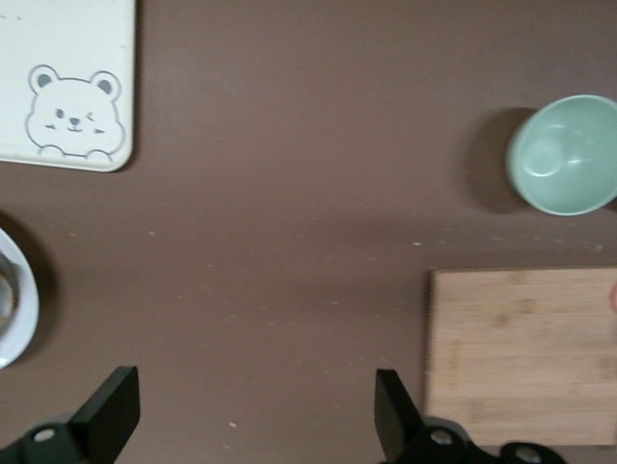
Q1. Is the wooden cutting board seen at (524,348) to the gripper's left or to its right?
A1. Right.

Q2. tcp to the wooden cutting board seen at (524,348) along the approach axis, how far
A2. Approx. 31.0cm.

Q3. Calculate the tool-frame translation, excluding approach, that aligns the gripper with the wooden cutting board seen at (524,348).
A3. Right by 30.4cm and down by 11.8cm.

